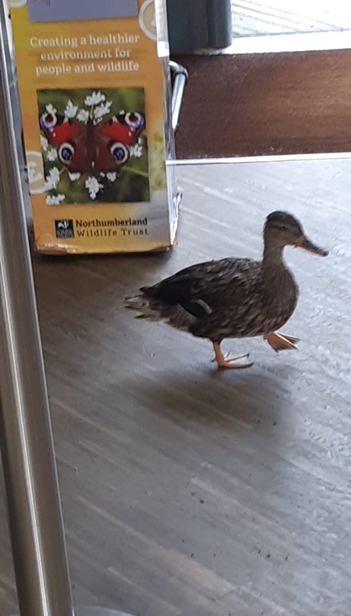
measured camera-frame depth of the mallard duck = 260cm
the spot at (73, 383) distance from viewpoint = 264cm
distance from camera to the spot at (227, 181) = 325cm
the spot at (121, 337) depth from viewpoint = 275cm
